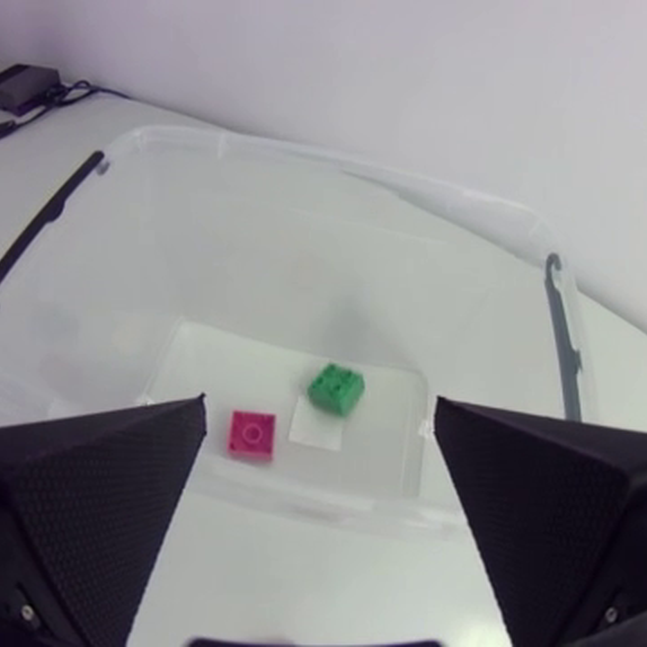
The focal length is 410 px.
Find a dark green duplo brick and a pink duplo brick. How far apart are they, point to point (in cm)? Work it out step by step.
Dark green duplo brick: at (340, 385), depth ≈ 31.3 cm
Pink duplo brick: at (252, 434), depth ≈ 28.3 cm
Difference across the image ≈ 7.1 cm
Depth difference = 31.3 − 28.3 = 3.0 cm
Total distance = √(difference across the image² + depth difference²) = √(7.1² + 3.0²) = 7.7 cm
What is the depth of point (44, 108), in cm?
59.4
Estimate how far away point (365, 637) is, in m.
0.21
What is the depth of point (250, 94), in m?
0.51
